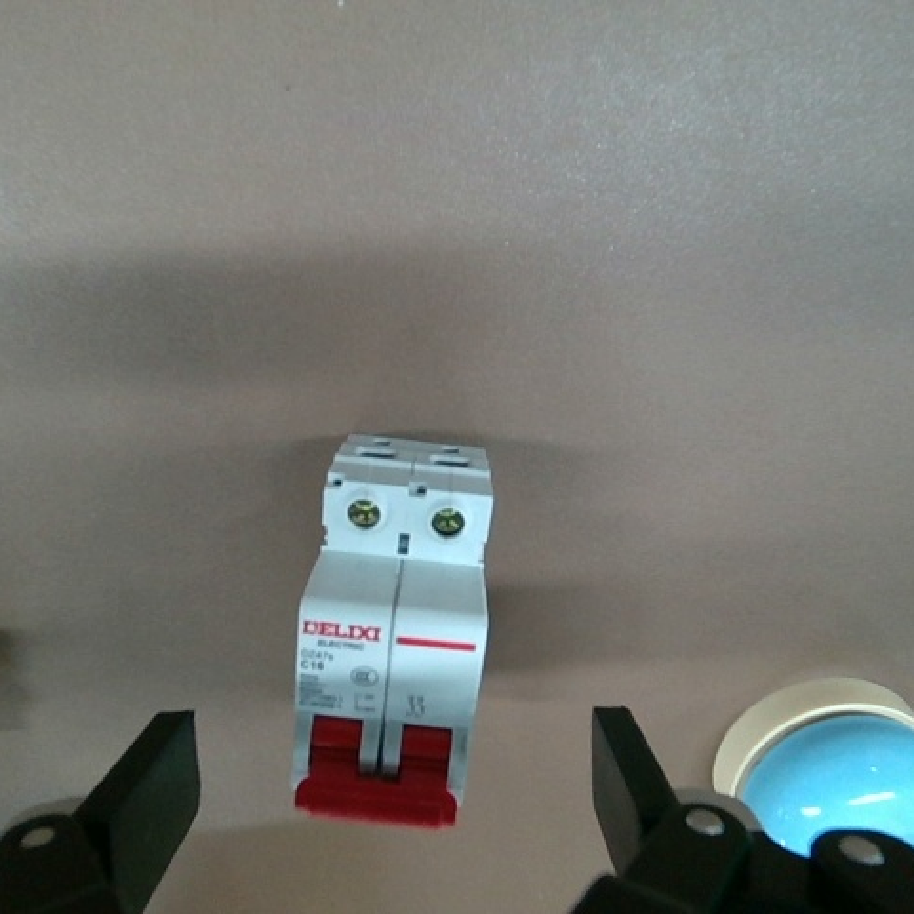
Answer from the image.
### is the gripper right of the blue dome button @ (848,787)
Nope

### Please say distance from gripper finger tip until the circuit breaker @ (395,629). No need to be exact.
Distance is 4 cm.

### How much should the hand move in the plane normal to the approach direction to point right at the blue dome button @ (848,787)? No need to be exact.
It's 12 cm to the right and 3 cm down in the gripper's frame.

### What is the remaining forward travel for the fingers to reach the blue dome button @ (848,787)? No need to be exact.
Something like 2 cm.

